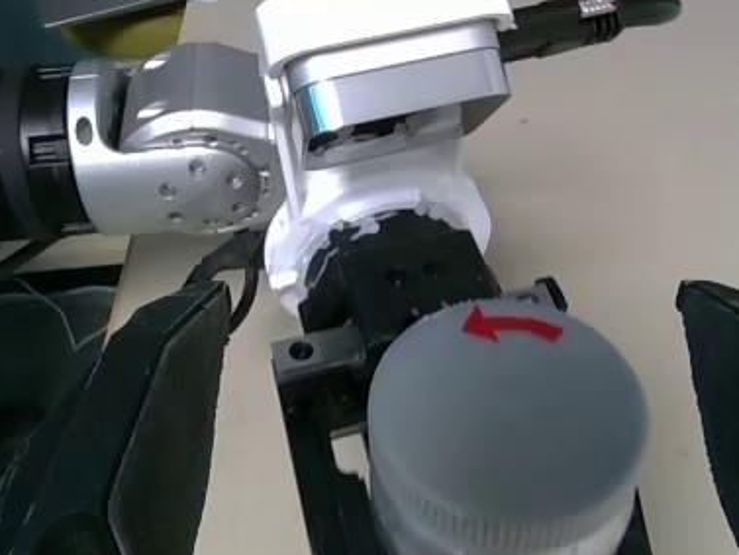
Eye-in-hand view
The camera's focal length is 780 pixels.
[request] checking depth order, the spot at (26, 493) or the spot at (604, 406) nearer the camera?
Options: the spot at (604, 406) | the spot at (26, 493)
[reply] the spot at (26, 493)
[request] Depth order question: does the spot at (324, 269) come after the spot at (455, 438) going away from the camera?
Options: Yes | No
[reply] Yes
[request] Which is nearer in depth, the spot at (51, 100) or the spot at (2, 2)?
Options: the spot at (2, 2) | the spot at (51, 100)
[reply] the spot at (51, 100)
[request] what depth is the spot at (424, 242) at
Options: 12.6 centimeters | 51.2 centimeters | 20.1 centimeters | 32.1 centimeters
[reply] 20.1 centimeters
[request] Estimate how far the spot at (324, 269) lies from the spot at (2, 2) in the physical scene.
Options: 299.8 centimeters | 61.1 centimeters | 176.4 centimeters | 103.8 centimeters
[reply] 103.8 centimeters
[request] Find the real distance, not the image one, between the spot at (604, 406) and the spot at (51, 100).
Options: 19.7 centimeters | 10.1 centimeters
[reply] 19.7 centimeters
